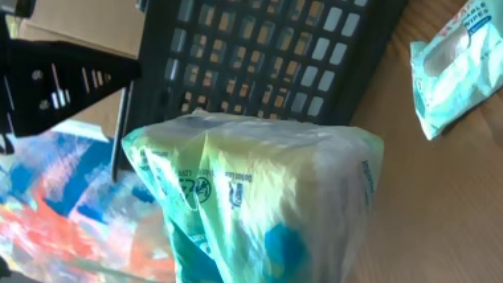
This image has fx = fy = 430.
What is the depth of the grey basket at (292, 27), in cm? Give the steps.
Actual size ≈ 27.9 cm
Edges: (144, 27), (392, 27)
Apparent size = 392 - 144 = 248 px
Depth = focal length · actual size / apparent size = 430 · 27.9 / 248 = 48.4 cm
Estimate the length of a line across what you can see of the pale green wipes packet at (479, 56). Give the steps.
Actual size ≈ 5.7 cm
Edges: (450, 20), (502, 84)
Apparent size = √((502 - 450)² + (84 - 20)²) = 82 px
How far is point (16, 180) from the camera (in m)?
1.082
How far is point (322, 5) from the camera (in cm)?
47.3
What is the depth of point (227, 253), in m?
0.074
